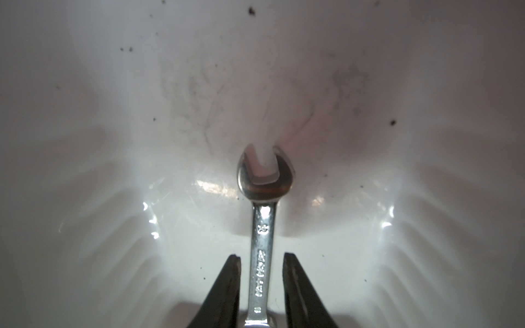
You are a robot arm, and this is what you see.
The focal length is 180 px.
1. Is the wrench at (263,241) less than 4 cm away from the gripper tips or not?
yes
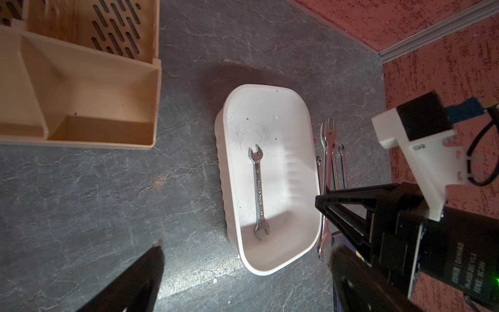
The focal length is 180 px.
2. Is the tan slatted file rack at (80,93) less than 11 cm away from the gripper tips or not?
no
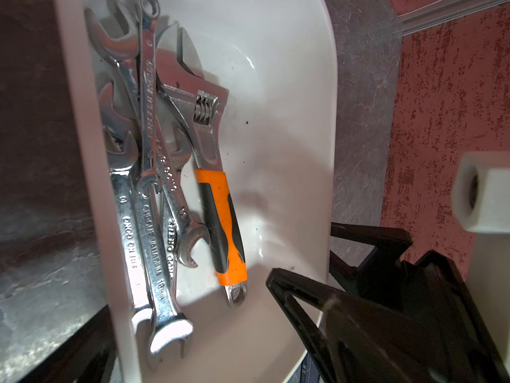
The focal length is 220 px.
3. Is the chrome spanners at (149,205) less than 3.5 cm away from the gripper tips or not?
no
